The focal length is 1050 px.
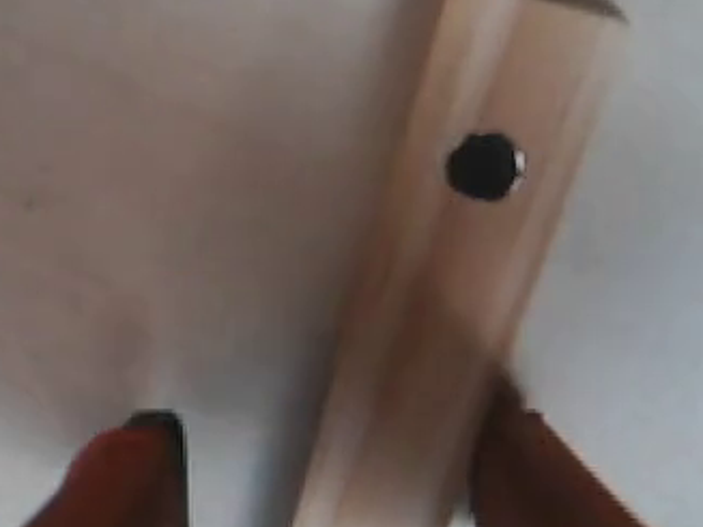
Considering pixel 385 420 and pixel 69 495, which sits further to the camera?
pixel 385 420

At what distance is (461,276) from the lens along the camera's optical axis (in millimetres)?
110

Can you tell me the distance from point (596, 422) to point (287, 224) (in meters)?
0.042

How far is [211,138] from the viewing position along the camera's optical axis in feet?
0.373

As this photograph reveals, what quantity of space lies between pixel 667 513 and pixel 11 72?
0.295 feet

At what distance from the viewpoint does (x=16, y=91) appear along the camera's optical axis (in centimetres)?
11.4

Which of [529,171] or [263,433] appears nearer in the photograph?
[529,171]

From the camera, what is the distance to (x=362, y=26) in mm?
107

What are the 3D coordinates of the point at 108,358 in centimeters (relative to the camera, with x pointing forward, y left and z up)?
(12.7, 2.9, -1.1)

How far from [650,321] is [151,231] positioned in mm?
56

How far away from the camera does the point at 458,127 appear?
0.340 feet

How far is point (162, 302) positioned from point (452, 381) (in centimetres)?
3.5

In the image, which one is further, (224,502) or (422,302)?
(224,502)

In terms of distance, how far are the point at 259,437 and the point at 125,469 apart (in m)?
0.031

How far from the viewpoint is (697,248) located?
0.371 ft

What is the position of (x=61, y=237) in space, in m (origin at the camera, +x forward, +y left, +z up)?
(0.121, 0.033, 0.003)

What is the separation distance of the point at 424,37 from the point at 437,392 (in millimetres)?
38

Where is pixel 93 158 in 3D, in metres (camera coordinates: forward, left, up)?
(0.116, 0.029, 0.012)

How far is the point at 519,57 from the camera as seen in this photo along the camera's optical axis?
101 mm

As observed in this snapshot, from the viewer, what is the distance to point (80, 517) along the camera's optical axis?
9.1 centimetres

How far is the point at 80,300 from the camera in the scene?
0.406 ft
